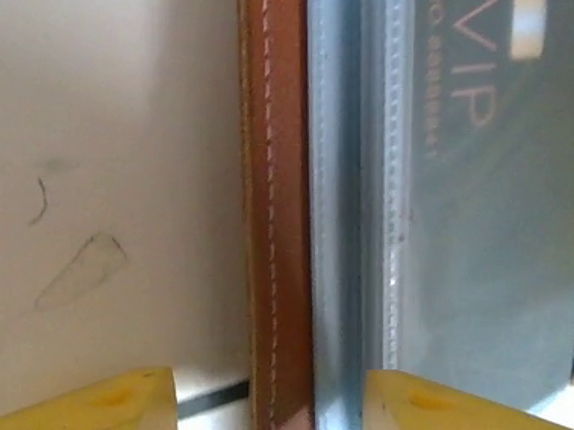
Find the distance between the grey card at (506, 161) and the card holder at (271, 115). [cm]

4.0 cm.

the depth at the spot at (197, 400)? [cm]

10.7 cm.

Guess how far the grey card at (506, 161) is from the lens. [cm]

9.5 cm.

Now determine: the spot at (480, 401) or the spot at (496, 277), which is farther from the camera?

The spot at (496, 277).

